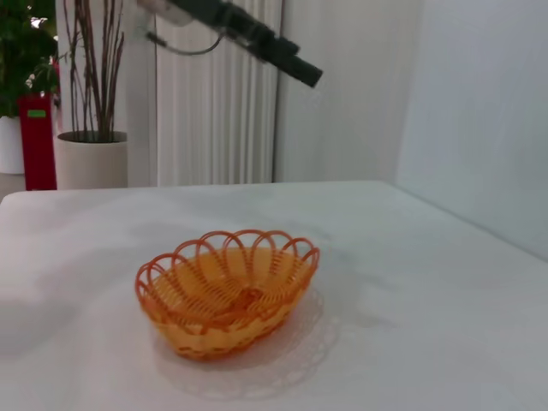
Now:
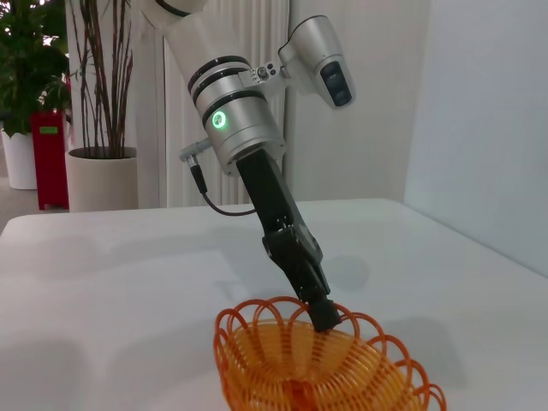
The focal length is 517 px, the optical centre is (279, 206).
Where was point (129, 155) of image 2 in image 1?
[119, 139]
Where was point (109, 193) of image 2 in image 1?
[98, 177]
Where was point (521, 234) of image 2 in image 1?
[508, 214]
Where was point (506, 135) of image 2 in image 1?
[496, 117]
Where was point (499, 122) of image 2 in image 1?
[489, 104]
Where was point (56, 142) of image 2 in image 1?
[44, 126]
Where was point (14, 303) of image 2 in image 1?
[13, 274]
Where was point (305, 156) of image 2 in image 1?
[296, 141]
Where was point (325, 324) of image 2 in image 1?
moved
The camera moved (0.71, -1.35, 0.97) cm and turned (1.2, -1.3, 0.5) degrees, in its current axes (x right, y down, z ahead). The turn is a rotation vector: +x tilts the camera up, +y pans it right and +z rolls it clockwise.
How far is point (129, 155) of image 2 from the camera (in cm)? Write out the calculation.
Same point in image 1: (119, 139)
Lens distortion: small
Corrected for the turn = (119, 139) rotated by (-1.2, 1.3, -0.5) degrees = (132, 152)
Parallax in x = 132 - 129 = 3 px, too small to triangulate
Estimated depth ≈ 202.2 cm
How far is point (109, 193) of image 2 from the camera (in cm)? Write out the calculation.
Same point in image 1: (98, 177)
Lens distortion: small
Corrected for the turn = (98, 177) rotated by (-1.2, 1.3, -0.5) degrees = (111, 190)
Parallax in y = 190 - 193 = -3 px, too small to triangulate
Estimated depth ≈ 198.3 cm
